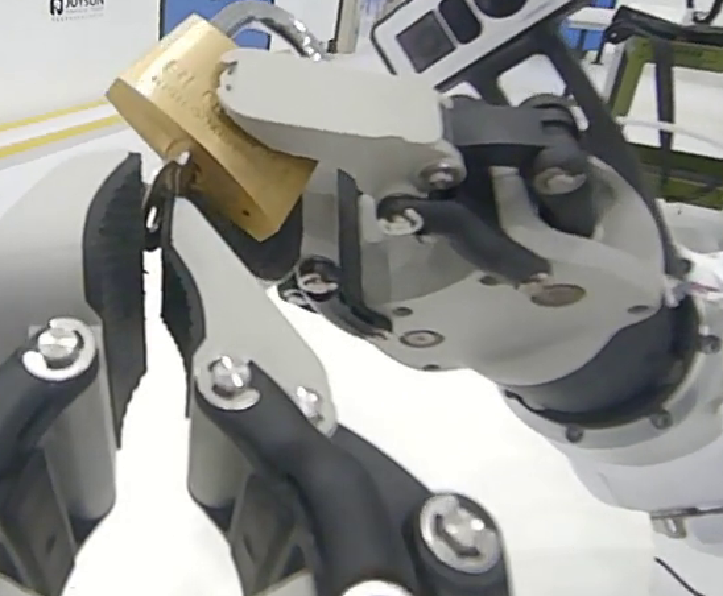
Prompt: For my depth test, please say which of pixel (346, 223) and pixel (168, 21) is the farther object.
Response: pixel (168, 21)

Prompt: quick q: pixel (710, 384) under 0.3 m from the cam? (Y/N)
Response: Y

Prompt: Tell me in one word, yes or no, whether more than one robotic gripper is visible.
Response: Yes

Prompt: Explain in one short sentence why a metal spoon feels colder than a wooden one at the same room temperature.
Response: Metal conducts heat away from your hand faster than wood does.

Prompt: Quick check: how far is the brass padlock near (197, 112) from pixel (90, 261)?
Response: about 0.042 m

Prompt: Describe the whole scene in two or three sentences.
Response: Two grey and black robotic grippers work close together over a bright white surface. The one on the right holds a brass padlock, while the nearer one has a small metal key between its jaws at the lock. Behind them are a pale floor with yellow lines and some blurry equipment.

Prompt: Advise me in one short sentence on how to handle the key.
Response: Grip it firmly by its head, keep it lined up with the keyway, and turn it gently so it doesn't bend or slip.

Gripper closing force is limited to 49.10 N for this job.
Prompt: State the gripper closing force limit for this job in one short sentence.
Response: The gripper closing force is limited to 49.10 N.

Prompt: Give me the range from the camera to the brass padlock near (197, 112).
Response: about 0.119 m

